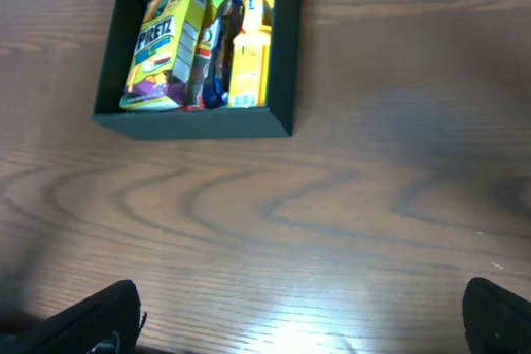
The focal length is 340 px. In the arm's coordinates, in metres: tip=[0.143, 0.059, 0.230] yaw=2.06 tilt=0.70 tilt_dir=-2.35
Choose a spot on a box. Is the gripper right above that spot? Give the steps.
Box: pixel (261, 121)
Where the gripper would land: (357, 276)
Offset right in the picture ≈ -0.088 m
Offset up in the picture ≈ 0.150 m
Picture right, in the arm's axes = (cos(yaw), sin(yaw)) = (cos(2.06), sin(2.06)) = (-0.470, 0.883)
Picture up, in the arm's axes = (-sin(yaw), cos(yaw)) = (-0.883, -0.470)
Move = offset right × picture right + offset up × picture up = -0.088 × (-0.470, 0.883) + 0.150 × (-0.883, -0.470) = (-0.091, -0.148) m
Target = tip + move = (0.143, 0.059) + (-0.091, -0.148) = (0.052, -0.089) m
Length of the move = √((-0.091)² + (-0.148)²) = 0.174 m
Lined up (within 0.02 m)? 0.174 ≥ 0.02, so no
